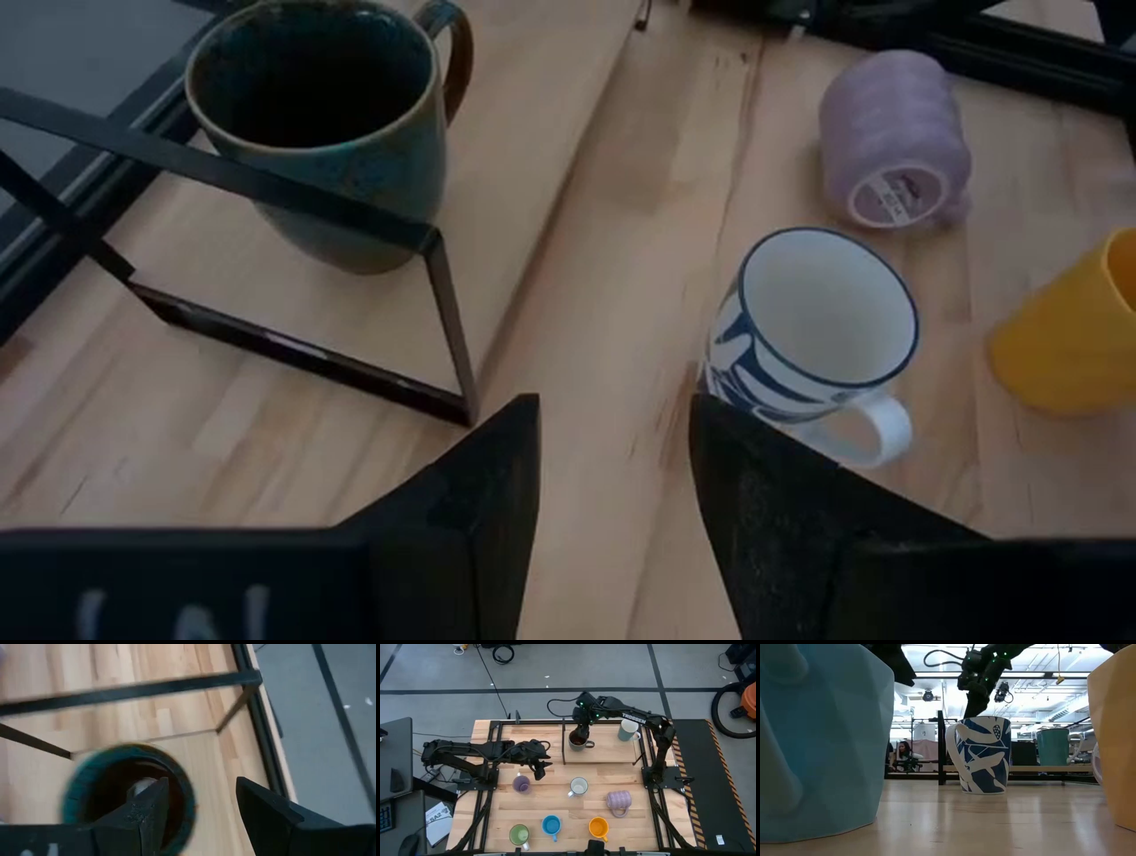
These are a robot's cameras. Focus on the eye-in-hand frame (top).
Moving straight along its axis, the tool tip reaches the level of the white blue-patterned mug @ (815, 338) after 0.14 m.
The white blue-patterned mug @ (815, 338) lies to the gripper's right.
